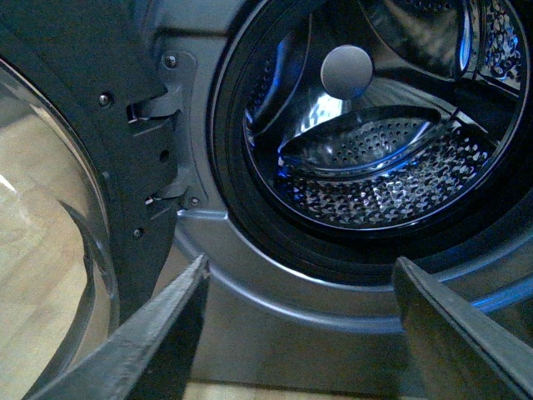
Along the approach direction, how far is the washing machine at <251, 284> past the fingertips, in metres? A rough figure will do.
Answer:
0.24 m
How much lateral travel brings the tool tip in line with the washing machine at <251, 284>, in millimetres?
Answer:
left 29 mm
